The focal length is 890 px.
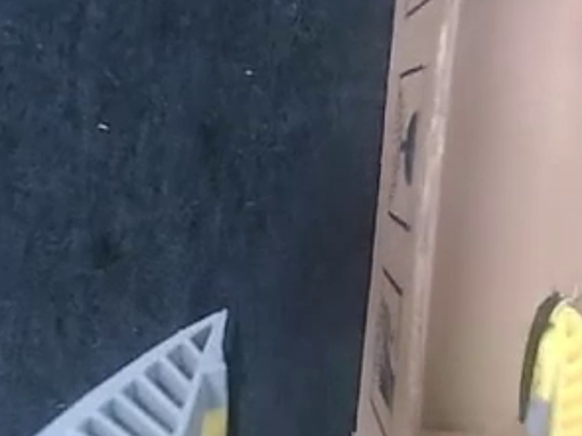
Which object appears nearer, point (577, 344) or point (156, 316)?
point (577, 344)

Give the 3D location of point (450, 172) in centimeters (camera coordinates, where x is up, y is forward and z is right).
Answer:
(0.8, 16.2, 2.9)

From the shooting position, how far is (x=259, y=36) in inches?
6.13

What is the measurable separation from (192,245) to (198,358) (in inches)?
1.68

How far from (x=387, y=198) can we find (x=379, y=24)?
3.1cm

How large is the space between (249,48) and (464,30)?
0.039 meters

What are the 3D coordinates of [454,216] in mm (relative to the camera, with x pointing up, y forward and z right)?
(0, 163, 30)

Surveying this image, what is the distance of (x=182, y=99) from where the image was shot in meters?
0.156

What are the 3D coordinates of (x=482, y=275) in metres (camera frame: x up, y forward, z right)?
(-0.011, 0.165, 0.036)

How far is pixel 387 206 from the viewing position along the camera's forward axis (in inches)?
5.83

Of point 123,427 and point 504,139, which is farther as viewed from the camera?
point 504,139

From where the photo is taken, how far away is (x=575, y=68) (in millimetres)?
162

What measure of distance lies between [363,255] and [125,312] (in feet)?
0.143

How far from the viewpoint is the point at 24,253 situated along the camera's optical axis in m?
0.157

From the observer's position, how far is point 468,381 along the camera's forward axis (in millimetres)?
167

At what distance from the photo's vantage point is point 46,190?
0.156m

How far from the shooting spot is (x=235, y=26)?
0.509ft

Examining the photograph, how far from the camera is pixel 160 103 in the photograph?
15.6cm

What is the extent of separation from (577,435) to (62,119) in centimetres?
9.8

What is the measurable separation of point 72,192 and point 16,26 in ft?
0.095

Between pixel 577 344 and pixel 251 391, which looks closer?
pixel 577 344
